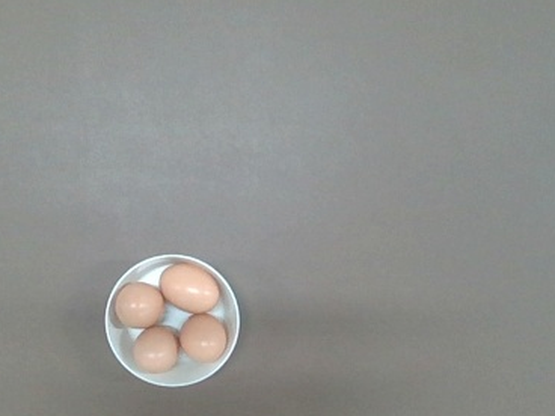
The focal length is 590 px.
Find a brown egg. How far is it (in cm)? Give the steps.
Position in the image: (190, 288)
Opposite edges: (164, 271), (214, 304)
Size in pixels = √((214 - 164)² + (304 - 271)²) = 60 px
Real size ≈ 5.4 cm
Depth = focal length · real size / size in pixels = 590 · 5.4 / 60 = 53.1 cm
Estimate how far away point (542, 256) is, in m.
0.553
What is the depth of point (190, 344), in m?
0.520
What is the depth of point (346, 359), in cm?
56.8
